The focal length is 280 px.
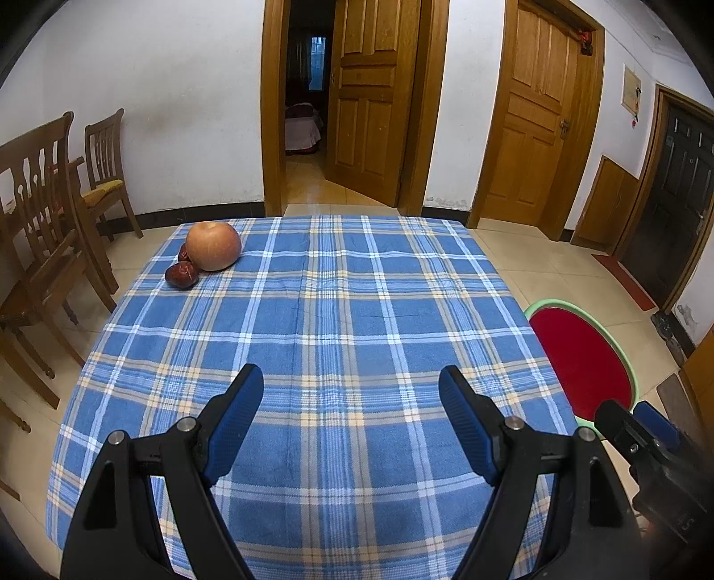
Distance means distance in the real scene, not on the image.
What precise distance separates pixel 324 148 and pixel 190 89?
232.9 centimetres

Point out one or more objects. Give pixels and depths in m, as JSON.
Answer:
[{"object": "open doorway", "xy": [308, 103], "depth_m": 3.066}, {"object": "table", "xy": [339, 321], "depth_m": 0.289}, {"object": "apple", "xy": [213, 246], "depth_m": 0.309}]

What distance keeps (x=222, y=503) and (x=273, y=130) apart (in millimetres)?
1587

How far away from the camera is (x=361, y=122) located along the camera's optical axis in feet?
5.672

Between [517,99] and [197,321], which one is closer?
[197,321]

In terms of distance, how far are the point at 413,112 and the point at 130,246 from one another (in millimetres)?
2033

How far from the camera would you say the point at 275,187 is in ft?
4.965

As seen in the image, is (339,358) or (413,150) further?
(413,150)

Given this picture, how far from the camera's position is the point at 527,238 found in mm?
1786

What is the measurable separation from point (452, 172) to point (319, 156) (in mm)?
1973

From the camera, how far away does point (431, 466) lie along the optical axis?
7.00 inches

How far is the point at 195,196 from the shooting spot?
1.466m

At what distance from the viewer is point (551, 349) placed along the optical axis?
404 mm

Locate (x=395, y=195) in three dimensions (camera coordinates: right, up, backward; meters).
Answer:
(0.295, 0.705, -1.827)

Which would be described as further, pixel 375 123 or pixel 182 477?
pixel 375 123

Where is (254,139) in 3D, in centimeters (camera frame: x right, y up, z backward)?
(-55.8, 87.6, -129.6)

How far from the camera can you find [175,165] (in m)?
1.293

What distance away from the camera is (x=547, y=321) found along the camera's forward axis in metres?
0.375
